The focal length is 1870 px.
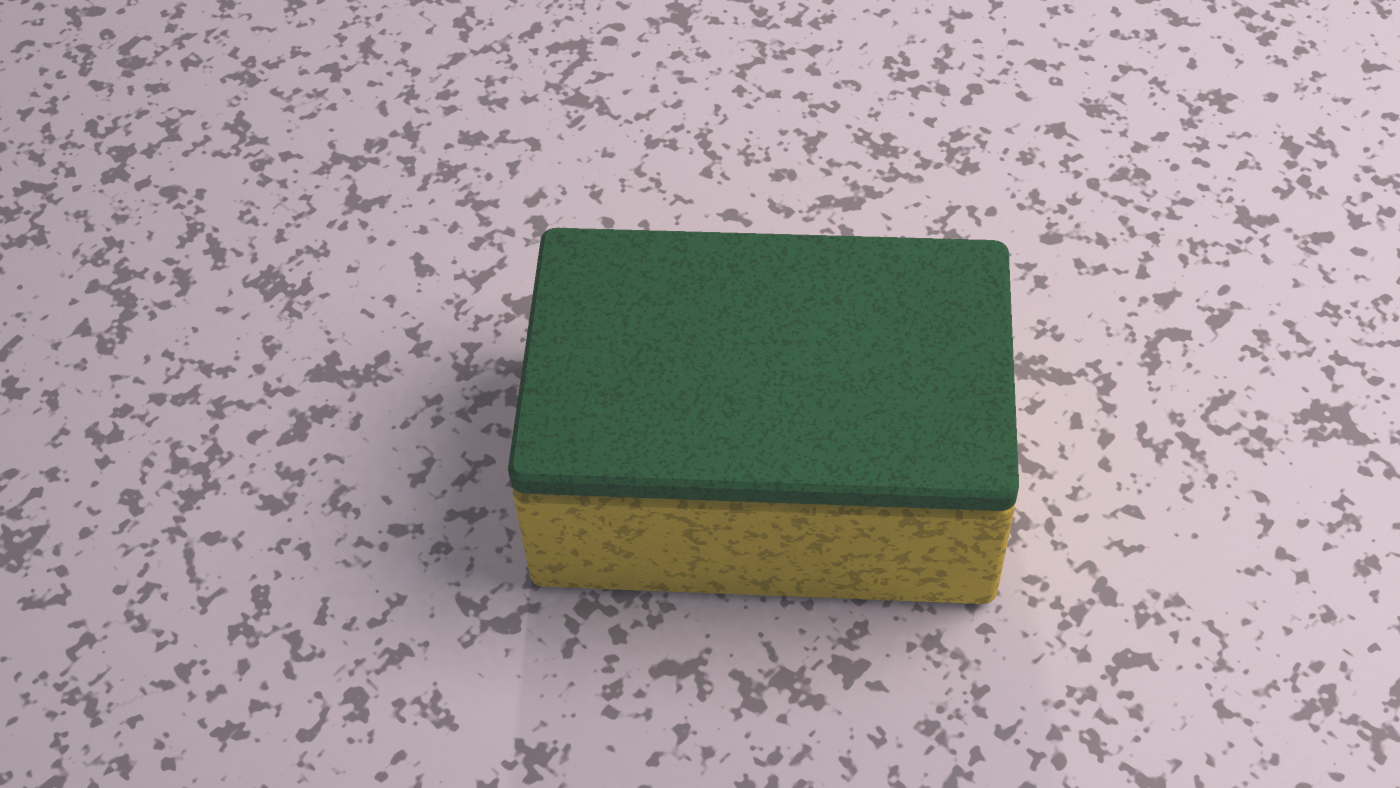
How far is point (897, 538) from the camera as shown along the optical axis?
33.1 cm

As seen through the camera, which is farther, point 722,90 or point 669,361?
point 722,90

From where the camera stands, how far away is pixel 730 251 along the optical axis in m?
0.350

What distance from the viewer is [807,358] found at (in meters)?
0.335

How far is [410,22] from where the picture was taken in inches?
17.54

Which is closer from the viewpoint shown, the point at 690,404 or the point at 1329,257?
the point at 690,404

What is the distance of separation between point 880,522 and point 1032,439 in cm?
5.8

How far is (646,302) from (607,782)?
0.087 meters

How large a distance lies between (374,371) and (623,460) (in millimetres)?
84

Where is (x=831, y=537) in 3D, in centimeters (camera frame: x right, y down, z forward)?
(2.3, 2.5, 33.2)

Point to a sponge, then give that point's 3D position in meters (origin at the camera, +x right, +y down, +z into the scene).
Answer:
(768, 415), at (0.012, 0.004, 0.329)

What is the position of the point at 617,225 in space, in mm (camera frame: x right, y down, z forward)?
(-18, -37, 407)

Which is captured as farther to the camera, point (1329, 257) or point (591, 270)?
point (1329, 257)

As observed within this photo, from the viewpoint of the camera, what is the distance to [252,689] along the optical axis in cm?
34.5

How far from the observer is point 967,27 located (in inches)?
17.29

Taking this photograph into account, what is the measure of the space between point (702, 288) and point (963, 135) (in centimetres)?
10.2

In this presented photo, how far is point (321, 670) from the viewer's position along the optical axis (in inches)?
13.66

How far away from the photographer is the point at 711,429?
0.327 m
